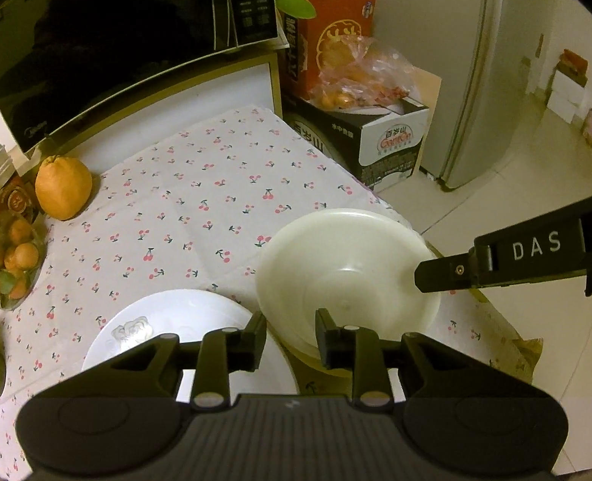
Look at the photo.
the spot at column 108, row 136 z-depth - 38.1 centimetres
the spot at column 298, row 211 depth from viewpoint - 31.1 centimetres
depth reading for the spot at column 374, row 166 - 67.5 centimetres
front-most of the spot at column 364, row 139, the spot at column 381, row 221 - the spot at column 381, row 221
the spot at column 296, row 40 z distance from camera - 56.4 centimetres
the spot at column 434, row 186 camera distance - 78.2 centimetres
